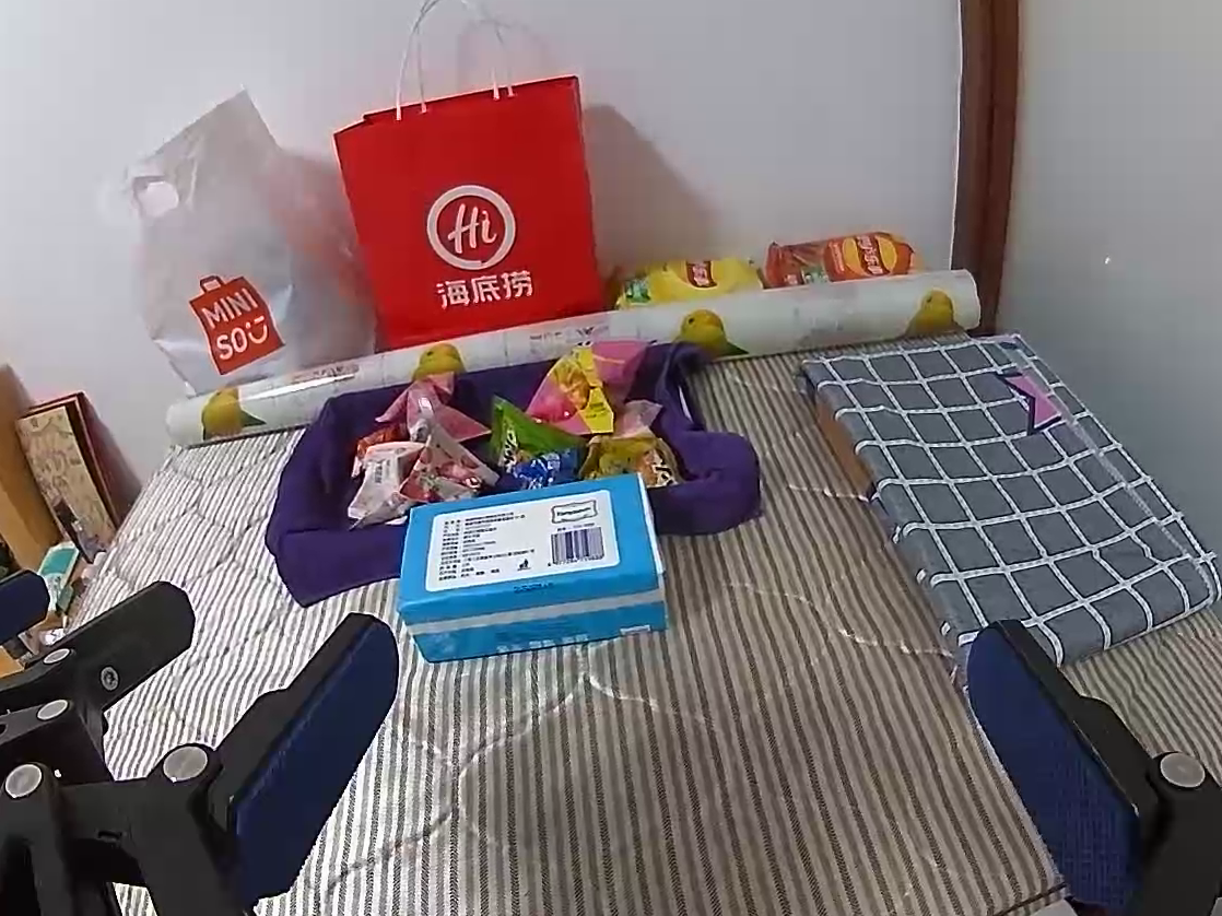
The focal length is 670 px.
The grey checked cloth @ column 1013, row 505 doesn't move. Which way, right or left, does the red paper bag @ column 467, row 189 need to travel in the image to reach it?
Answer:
Right.
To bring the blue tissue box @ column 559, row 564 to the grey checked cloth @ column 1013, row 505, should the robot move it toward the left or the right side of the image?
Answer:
Right.
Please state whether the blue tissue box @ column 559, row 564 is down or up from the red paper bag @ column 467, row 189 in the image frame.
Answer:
Down.
